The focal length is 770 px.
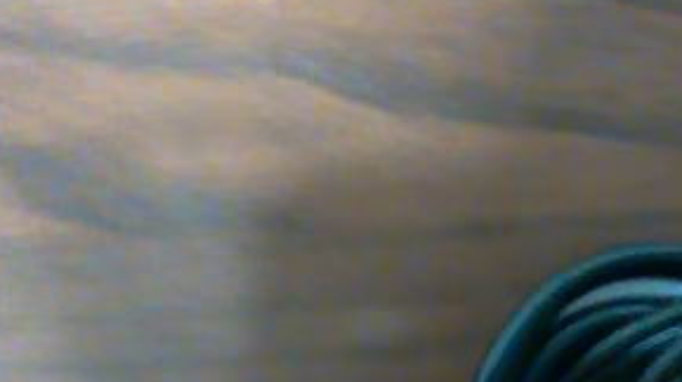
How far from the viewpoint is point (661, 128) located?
0.10 metres

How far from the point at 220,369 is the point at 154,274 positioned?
15mm

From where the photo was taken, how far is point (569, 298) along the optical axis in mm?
93

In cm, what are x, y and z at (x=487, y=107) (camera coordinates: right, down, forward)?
(1.9, -1.1, 9.9)

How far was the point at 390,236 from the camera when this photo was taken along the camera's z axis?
0.10 m

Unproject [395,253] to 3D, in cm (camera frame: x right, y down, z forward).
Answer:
(0.7, 0.8, 9.9)

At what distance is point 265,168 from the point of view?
104mm

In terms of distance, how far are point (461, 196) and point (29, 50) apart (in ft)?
0.20

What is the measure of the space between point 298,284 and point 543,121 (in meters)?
0.04

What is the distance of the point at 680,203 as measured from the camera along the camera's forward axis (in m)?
0.09

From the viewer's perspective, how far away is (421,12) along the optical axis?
0.10 meters

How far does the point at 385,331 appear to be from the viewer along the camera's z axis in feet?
0.32

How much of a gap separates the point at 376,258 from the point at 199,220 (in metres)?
0.02

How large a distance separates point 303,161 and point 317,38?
0.02 metres

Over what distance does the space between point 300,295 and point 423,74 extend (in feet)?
0.11

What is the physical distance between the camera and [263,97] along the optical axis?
0.343 ft

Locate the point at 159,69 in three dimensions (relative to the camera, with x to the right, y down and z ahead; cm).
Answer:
(-2.3, -1.5, 10.7)

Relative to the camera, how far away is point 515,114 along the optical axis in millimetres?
98

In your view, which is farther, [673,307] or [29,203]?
[29,203]
